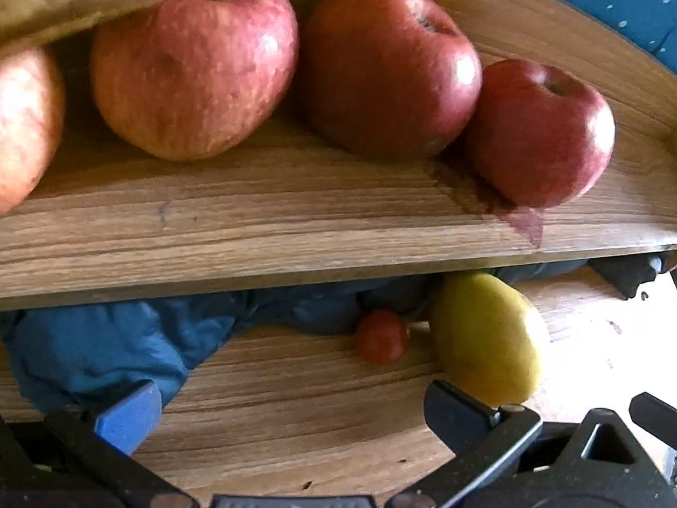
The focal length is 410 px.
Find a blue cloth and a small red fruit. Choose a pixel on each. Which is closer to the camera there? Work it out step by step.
Blue cloth: at (94, 347), depth ≈ 13.0 cm
Small red fruit: at (380, 337), depth ≈ 17.6 cm
Compare the depths: 13.0 < 17.6
Closer to the camera: blue cloth
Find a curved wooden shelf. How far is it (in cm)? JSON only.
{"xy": [267, 230], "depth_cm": 13.0}
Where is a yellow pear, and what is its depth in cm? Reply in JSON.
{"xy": [486, 343], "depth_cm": 15.9}
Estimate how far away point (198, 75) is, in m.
0.094
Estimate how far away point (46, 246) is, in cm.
11.3
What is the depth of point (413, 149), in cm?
13.4
